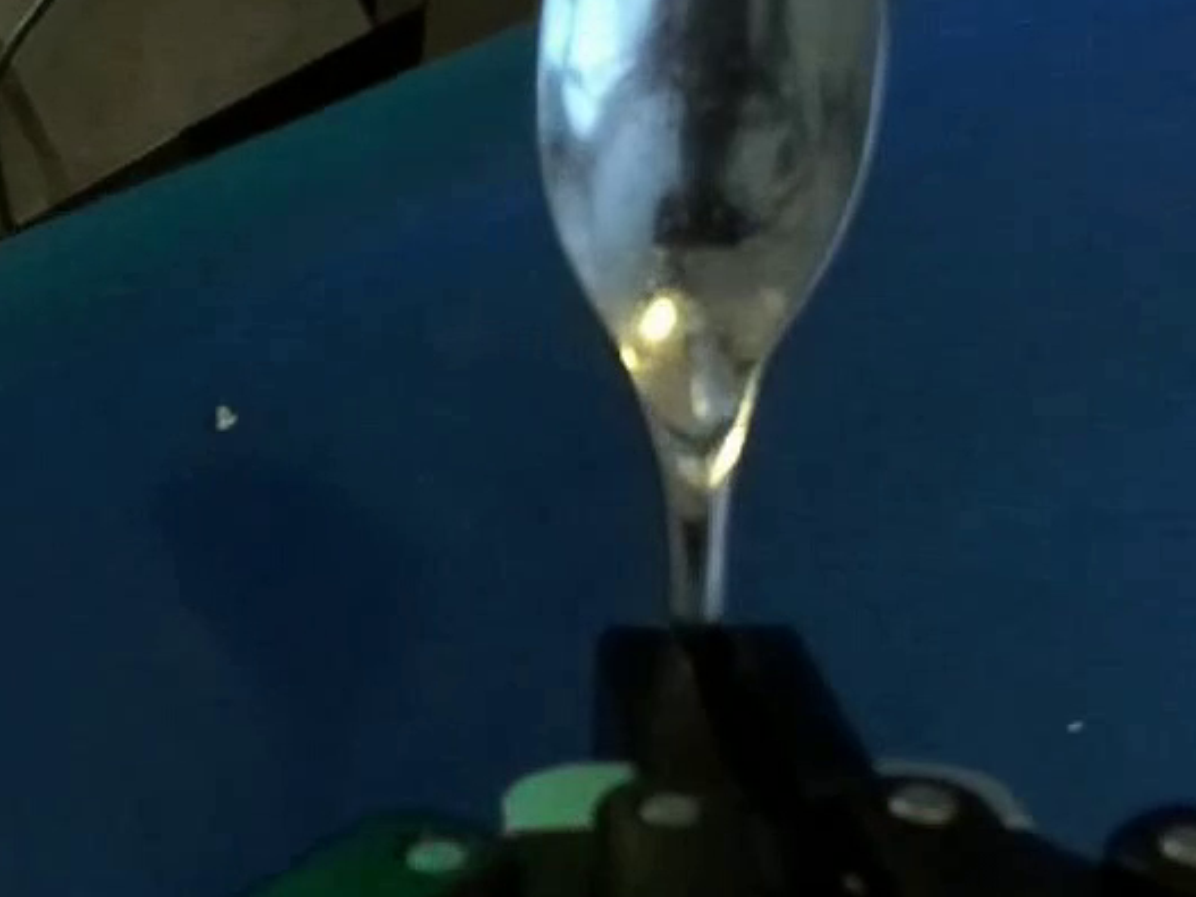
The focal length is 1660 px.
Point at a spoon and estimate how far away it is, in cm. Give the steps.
Position in the image: (711, 73)
Endpoints: (545, 196), (861, 196)
Apparent span = 861 − 545 = 316 px
Actual span ≈ 3.2 cm
Depth = focal length × actual span / apparent span = 1660 × 3.2 / 316 = 16.8 cm
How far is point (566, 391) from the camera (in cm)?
26.9
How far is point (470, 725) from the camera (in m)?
0.27
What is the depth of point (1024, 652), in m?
0.27
